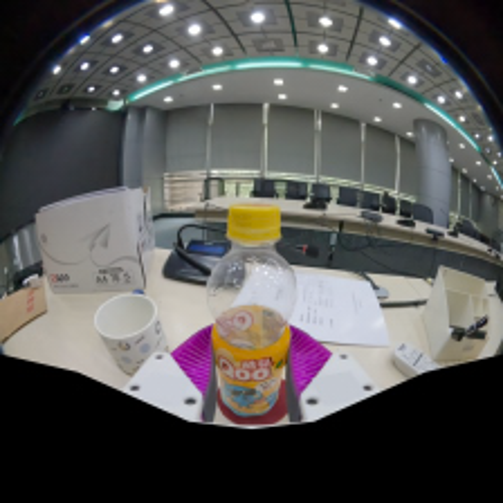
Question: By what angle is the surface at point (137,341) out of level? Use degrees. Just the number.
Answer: 89

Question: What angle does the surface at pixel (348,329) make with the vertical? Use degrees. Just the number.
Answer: 88

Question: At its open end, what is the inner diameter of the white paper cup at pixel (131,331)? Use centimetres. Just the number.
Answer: 8.8

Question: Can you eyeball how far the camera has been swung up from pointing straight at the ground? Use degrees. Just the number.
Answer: 69

